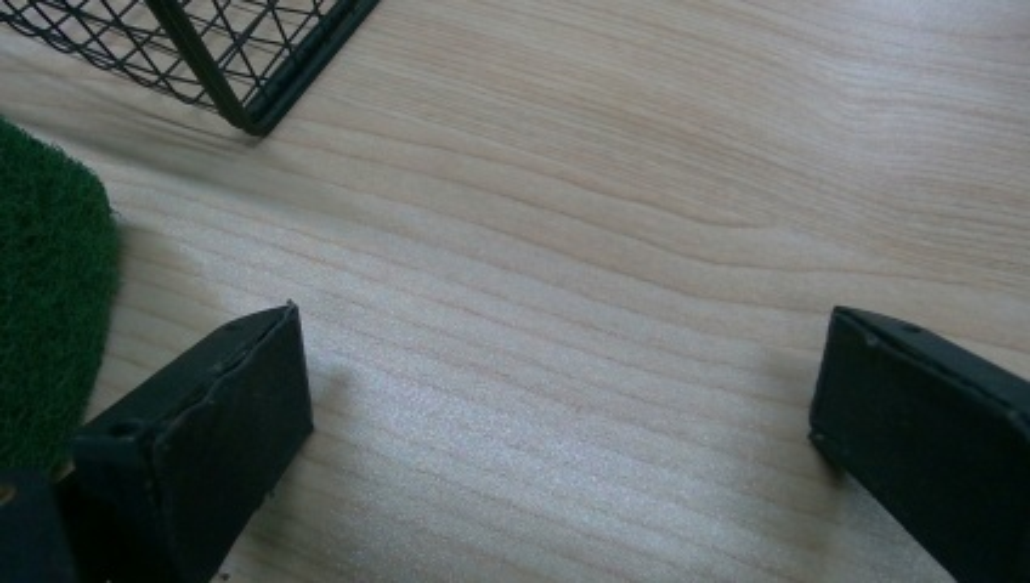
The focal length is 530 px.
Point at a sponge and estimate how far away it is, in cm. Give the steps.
Pixel: (59, 234)
Edge pixels: (59, 151), (59, 465)
Apparent size = 465 - 151 = 314 px
Physical size ≈ 5.5 cm
Distance from the camera = focal length × physical size / apparent size = 530 × 5.5 / 314 = 9.3 cm
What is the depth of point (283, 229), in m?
0.116
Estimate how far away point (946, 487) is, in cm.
6.4
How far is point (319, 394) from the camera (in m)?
0.099
